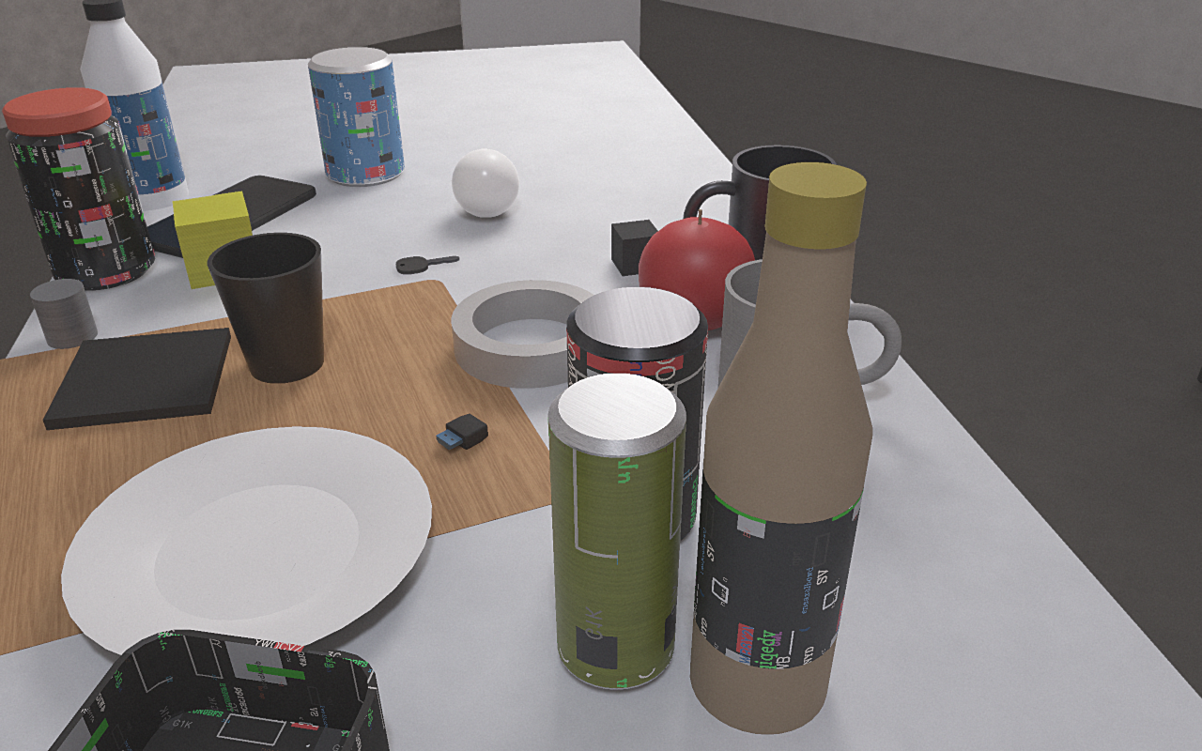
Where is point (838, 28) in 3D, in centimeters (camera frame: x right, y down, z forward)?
(95.3, -139.4, 398.8)

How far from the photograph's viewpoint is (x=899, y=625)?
462mm

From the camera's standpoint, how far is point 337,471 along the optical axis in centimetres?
54.5

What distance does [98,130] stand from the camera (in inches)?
27.54

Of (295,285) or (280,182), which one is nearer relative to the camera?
(295,285)

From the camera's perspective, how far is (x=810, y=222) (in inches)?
11.98

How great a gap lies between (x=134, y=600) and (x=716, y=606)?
274 mm

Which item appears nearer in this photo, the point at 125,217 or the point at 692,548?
the point at 692,548

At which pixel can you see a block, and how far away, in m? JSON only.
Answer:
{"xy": [208, 230], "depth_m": 0.731}

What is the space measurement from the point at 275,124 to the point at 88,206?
39.0cm

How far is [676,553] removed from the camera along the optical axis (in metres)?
0.41

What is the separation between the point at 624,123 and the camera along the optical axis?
3.504ft

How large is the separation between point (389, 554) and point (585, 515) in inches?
5.88

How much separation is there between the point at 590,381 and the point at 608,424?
0.099 ft

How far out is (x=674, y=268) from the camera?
648mm

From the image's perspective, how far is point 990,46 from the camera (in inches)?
141.43

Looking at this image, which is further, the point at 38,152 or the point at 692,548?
the point at 38,152

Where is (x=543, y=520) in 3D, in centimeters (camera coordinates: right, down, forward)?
(-3.1, 7.7, 52.5)

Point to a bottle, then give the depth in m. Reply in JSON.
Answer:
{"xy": [784, 468], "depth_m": 0.337}
